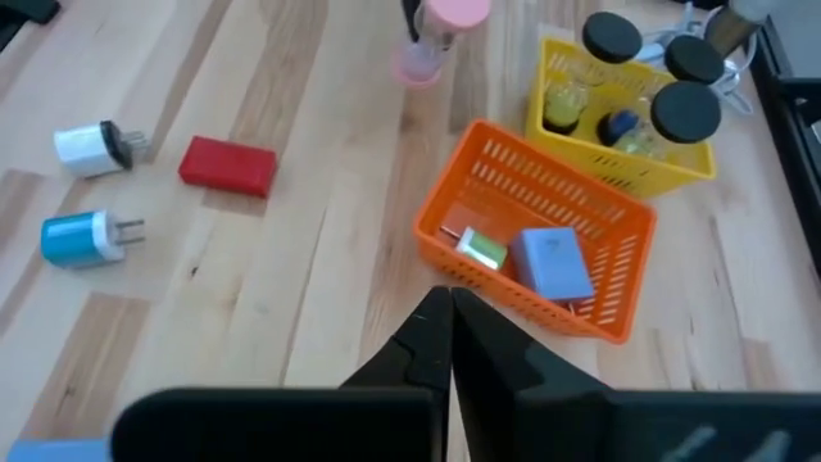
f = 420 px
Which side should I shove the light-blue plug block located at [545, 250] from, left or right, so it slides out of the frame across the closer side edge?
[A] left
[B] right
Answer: [A] left
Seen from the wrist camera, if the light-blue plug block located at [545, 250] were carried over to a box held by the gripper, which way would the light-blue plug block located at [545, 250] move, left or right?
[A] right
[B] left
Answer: [B] left
